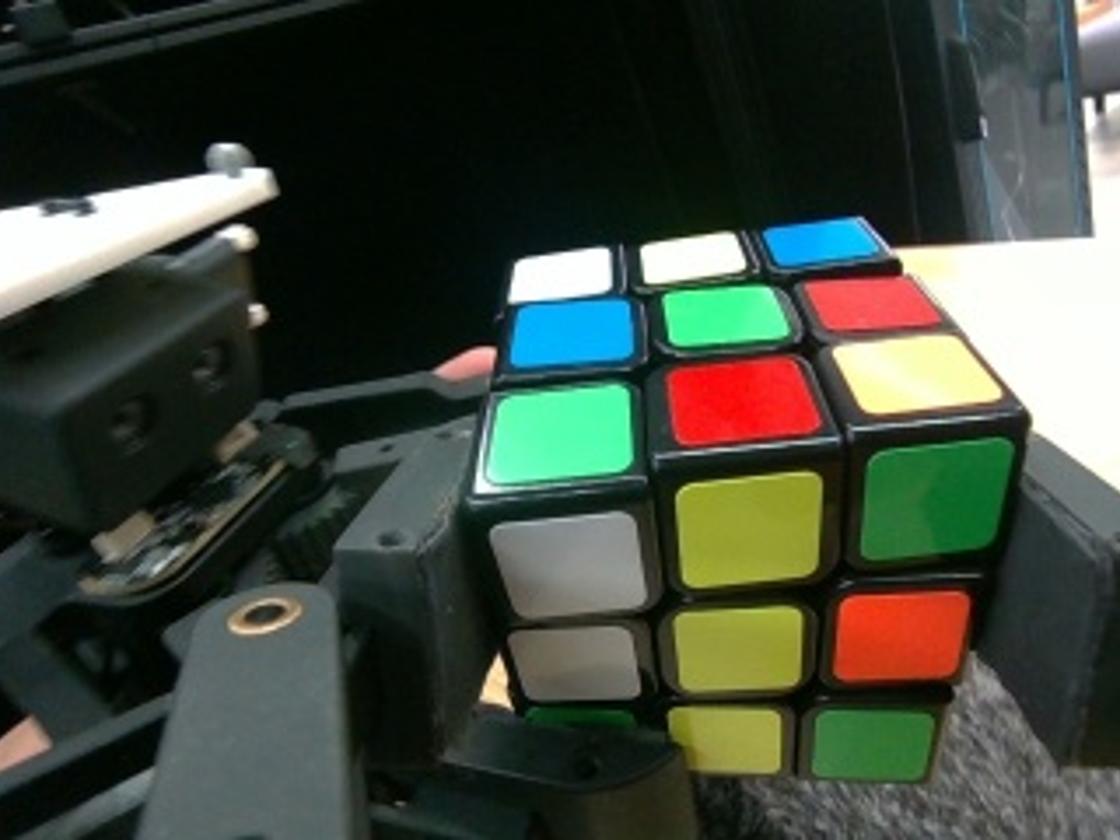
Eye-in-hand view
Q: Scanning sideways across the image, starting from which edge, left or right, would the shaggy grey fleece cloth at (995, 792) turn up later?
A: Left
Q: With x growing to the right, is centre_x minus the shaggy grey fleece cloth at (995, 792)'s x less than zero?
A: Yes
